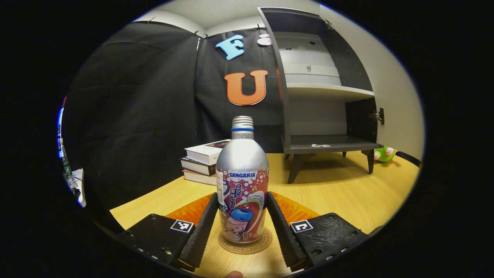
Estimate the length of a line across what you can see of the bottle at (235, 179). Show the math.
Real size ≈ 5.3 cm
Edges: (216, 179), (268, 179)
Apparent size = 268 - 216 = 52 px
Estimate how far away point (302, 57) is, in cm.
47.3
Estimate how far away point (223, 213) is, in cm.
11.4
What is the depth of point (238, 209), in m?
0.11
